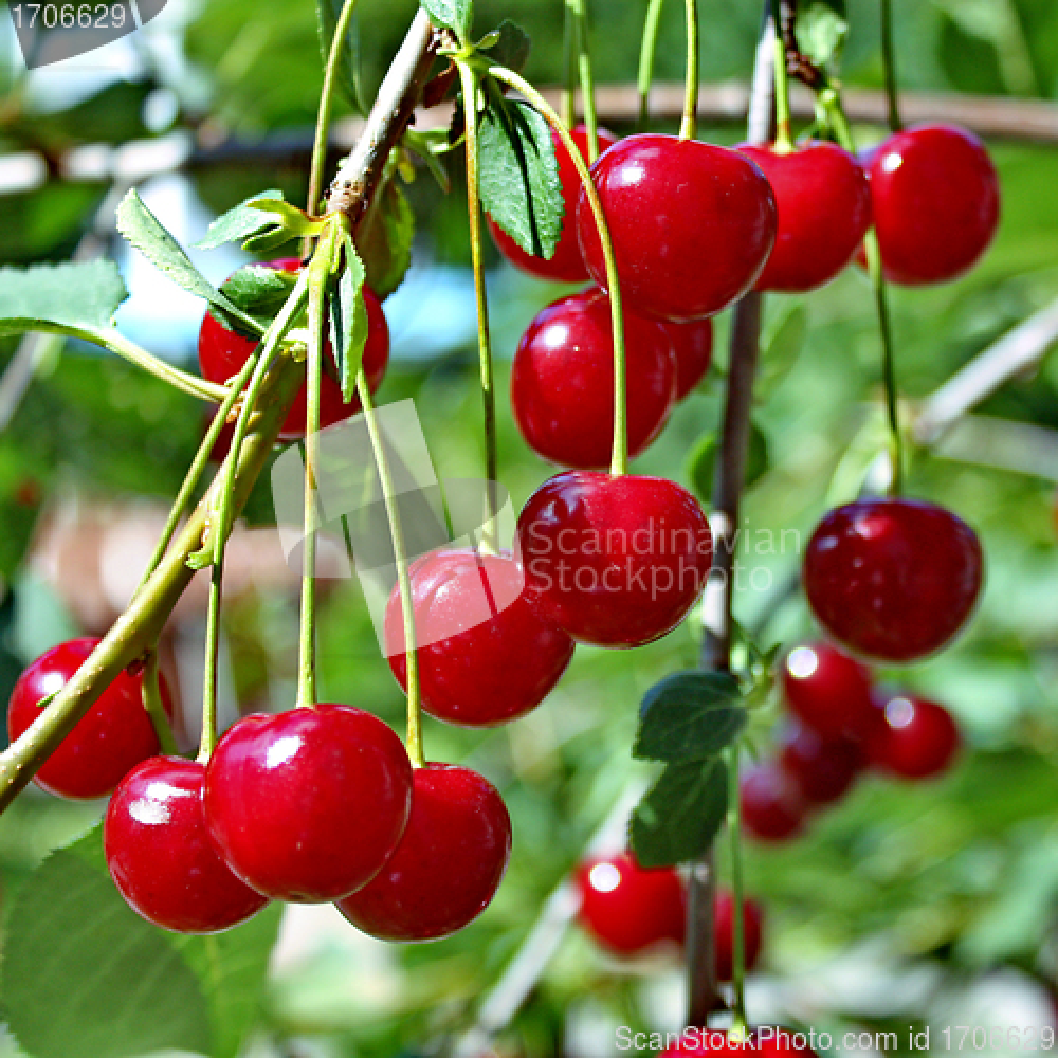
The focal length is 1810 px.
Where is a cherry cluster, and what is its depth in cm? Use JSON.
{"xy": [841, 741], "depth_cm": 37.0}
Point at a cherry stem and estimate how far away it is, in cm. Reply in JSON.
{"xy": [481, 305], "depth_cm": 18.4}
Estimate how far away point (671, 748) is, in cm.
20.3
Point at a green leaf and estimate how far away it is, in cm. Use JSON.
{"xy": [521, 176], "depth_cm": 18.7}
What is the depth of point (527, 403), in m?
0.202
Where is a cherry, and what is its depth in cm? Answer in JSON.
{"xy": [307, 800], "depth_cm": 16.6}
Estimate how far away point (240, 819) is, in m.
0.166
